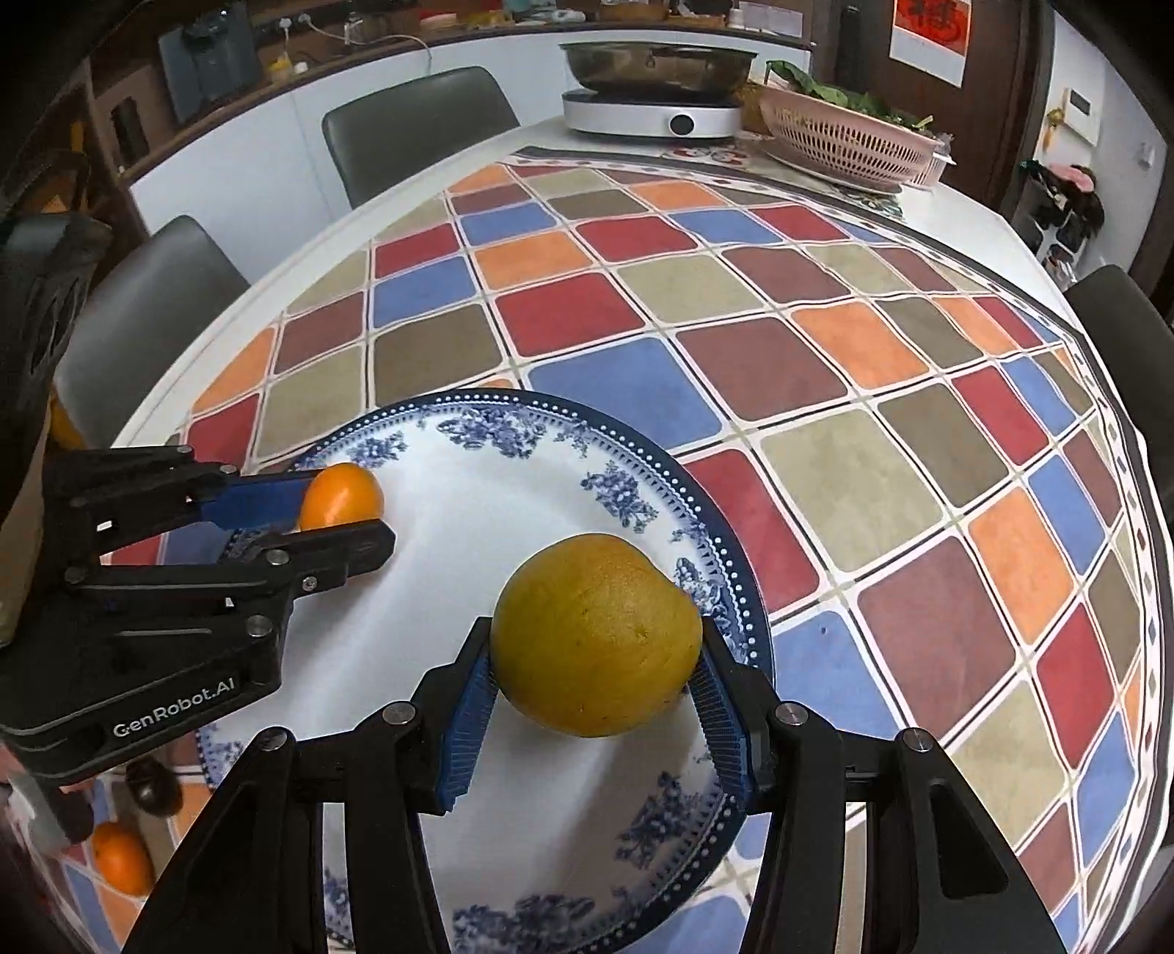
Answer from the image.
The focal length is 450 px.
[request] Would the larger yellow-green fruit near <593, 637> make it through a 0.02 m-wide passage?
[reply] No
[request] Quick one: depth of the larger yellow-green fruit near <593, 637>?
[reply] Its depth is about 87 mm.
